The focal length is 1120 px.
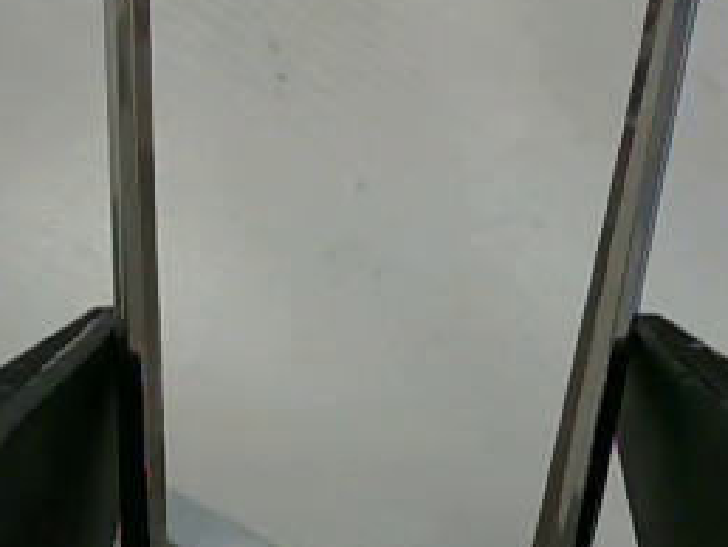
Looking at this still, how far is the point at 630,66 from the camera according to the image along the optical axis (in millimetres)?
281

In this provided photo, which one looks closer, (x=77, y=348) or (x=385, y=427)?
(x=77, y=348)

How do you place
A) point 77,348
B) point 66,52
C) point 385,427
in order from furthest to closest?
point 385,427
point 66,52
point 77,348

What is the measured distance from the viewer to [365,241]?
30.0 centimetres

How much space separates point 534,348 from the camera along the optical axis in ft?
1.002

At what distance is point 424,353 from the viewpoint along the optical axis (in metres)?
0.308

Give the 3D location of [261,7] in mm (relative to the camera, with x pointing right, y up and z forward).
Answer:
(-27, 69, 283)

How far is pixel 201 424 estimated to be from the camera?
0.319 m

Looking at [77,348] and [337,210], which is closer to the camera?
[77,348]

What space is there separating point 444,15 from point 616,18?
1.72 inches

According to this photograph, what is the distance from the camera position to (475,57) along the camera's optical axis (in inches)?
11.15

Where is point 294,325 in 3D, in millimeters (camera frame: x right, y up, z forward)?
(-19, -14, 309)

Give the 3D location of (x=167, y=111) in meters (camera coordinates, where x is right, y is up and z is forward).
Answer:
(-0.052, 0.043, 0.293)

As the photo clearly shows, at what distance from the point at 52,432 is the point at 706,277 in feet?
0.716

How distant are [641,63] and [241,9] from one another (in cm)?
10.4

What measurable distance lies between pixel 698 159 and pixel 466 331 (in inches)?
3.01

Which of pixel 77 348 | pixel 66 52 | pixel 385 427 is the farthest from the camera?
pixel 385 427

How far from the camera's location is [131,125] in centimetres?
29.5

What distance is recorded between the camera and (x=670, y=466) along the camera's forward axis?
0.121 metres

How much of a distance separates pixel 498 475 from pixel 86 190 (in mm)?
139

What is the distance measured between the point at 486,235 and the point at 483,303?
19mm

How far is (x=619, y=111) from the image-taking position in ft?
0.933
